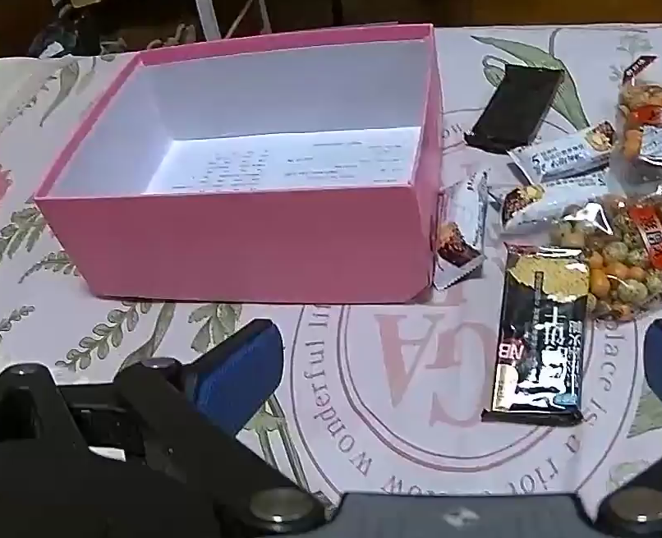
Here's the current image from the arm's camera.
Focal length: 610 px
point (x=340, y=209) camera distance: 37.4 cm.
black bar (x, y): (x=540, y=342)
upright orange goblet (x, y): Not visible.
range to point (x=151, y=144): 59.1 cm.
